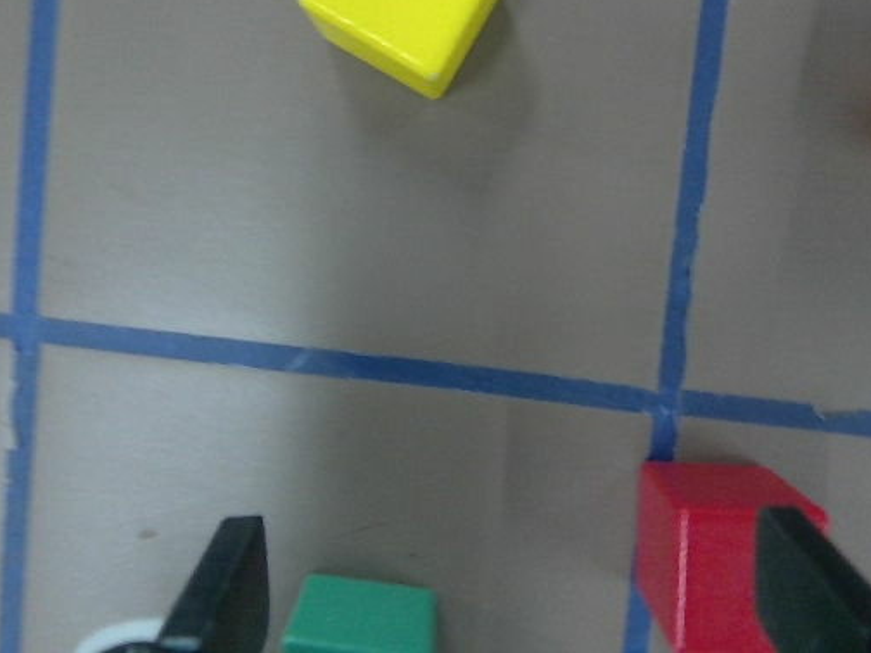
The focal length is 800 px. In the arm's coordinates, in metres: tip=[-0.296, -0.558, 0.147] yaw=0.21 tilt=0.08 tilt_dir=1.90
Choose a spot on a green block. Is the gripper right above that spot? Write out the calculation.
Green block: at (343, 614)
Where the gripper would land: (478, 378)
Gap right in the picture ≈ -0.051 m
Gap up in the picture ≈ -0.079 m
Picture right, in the arm's axes = (cos(yaw), sin(yaw)) = (cos(0.21), sin(0.21)) = (0.978, 0.208)
Picture up, in the arm's axes = (-sin(yaw), cos(yaw)) = (-0.208, 0.978)
Move = gap right · picture right + gap up · picture up = -0.051 · (0.978, 0.208) + (-0.079) · (-0.208, 0.978) = (-0.033, -0.088) m
Target = tip + move = (-0.296, -0.558) + (-0.033, -0.088) = (-0.329, -0.646) m
Length of the move = √((-0.033)² + (-0.088)²) = 0.094 m
Lined up (within 0.02 m)? 0.094 ≥ 0.02, so no
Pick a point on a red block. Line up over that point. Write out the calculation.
Red block: at (700, 507)
Where the gripper would land: (478, 378)
Gap right in the picture ≈ 0.072 m
Gap up in the picture ≈ -0.035 m
Picture right, in the arm's axes = (cos(yaw), sin(yaw)) = (cos(0.21), sin(0.21)) = (0.978, 0.208)
Picture up, in the arm's axes = (-sin(yaw), cos(yaw)) = (-0.208, 0.978)
Move = gap right · picture right + gap up · picture up = 0.072 · (0.978, 0.208) + (-0.035) · (-0.208, 0.978) = (0.078, -0.019) m
Target = tip + move = (-0.296, -0.558) + (0.078, -0.019) = (-0.218, -0.577) m
Length of the move = √(0.078² + (-0.019)²) = 0.080 m
Already lined up (within 0.02 m)? 0.080 ≥ 0.02, so no
